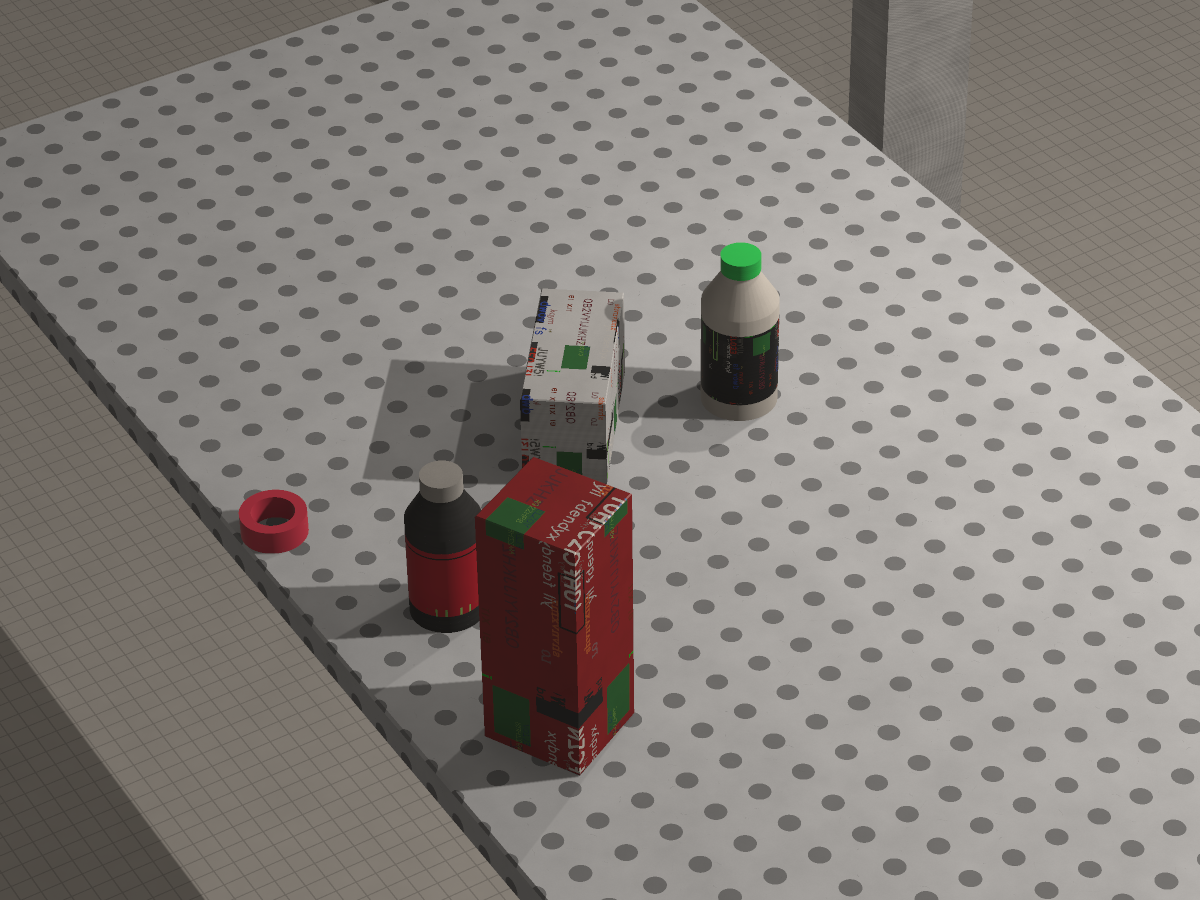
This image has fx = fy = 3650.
So is the box @ column 574, row 381 further from the camera than 400 centimetres, would you say? Answer: No.
Checking: how far is the bottle @ column 442, row 551 from my camera right now? No need to be exact. Write numbers in words. Answer: Two hundred fifty centimetres.
Along the viewing direction, how far away is point column 582, row 708? No need to be exact. Write numbers in words. Answer: Two hundred forty centimetres.
Is it the case that point column 233, row 121 is closer to the camera than point column 546, row 740? Answer: No.
The bottle @ column 442, row 551 from the box @ column 574, row 381, distance? No need to be exact. Write numbers in words. Answer: Twenty-one centimetres.
Roughly how far is point column 339, row 478 from point column 582, row 708 in the actual scene? No need to be exact. Write numbers in words. Answer: Thirty-six centimetres.
Report the depth value at point column 339, row 478. No need to be exact. Write numbers in words. Answer: Two hundred sixty-eight centimetres.
Is point column 47, row 204 out past 700 centimetres from the camera? Answer: No.
